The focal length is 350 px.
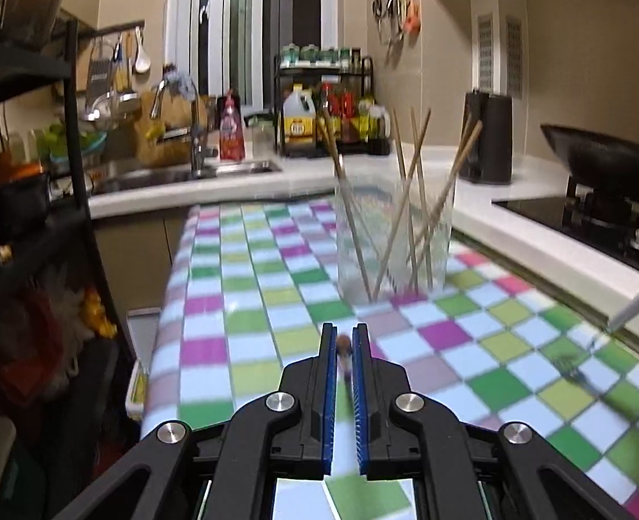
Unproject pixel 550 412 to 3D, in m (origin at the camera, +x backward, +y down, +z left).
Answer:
(-0.237, 0.137, -0.198)

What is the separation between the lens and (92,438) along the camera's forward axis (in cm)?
55.5

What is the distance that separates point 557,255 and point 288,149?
3.496 feet

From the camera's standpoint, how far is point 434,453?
5.9cm

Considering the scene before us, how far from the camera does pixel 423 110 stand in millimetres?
1050

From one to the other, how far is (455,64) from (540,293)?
951mm

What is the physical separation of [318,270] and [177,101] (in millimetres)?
925

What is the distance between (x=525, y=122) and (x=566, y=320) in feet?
3.163

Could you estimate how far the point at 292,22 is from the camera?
1313mm

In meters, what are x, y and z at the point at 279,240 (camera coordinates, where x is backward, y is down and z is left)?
(-0.633, -0.034, 0.073)

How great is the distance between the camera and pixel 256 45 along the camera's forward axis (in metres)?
1.322

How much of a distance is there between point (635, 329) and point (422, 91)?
986 mm

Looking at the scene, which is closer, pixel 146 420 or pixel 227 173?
pixel 146 420

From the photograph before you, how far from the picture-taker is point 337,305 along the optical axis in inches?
16.96

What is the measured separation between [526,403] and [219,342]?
0.310 meters

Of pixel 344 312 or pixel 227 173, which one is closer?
pixel 344 312

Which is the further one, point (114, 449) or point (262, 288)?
point (114, 449)

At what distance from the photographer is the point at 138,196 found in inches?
33.03

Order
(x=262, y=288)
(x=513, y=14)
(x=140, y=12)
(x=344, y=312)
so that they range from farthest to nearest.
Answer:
(x=140, y=12) > (x=513, y=14) > (x=262, y=288) > (x=344, y=312)

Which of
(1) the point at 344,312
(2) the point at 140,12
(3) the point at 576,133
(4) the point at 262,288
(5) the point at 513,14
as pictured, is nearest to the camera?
(1) the point at 344,312

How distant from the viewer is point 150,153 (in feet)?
3.984

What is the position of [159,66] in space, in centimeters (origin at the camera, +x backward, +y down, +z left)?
(-116.5, -77.7, 67.2)

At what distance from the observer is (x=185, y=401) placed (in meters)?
0.276
